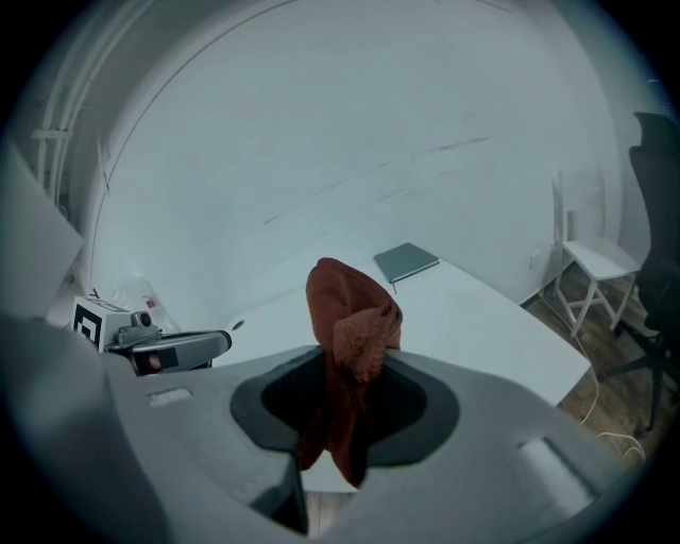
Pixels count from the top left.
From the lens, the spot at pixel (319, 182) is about 546 millimeters away.
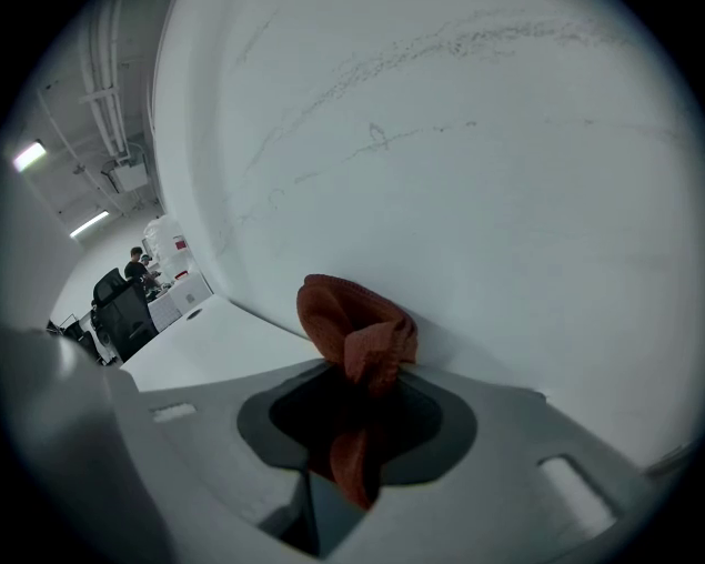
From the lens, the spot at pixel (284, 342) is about 230 millimeters away.
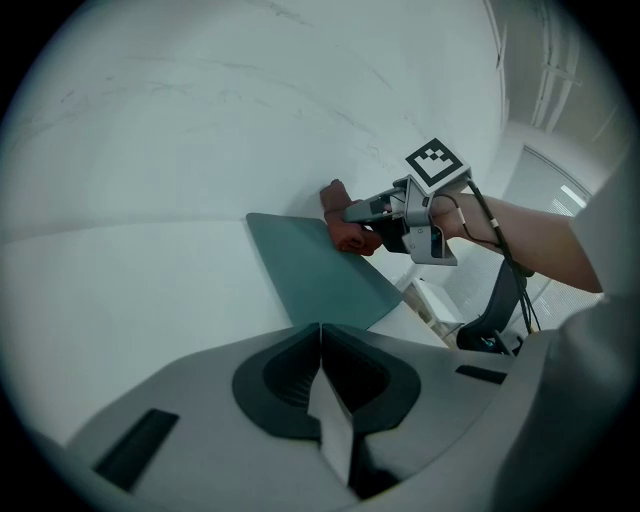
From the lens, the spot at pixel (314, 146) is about 212 millimeters away.
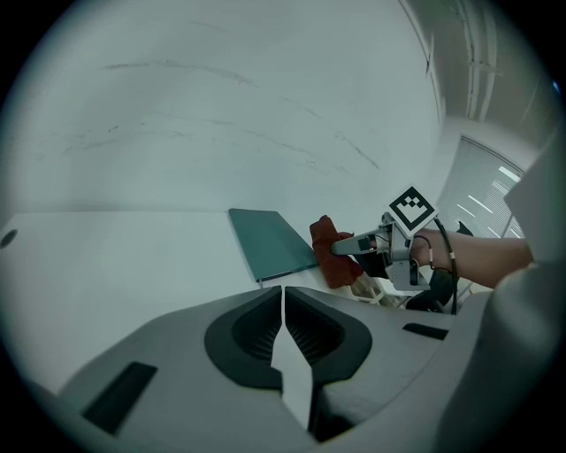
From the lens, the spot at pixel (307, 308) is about 77 millimeters away.
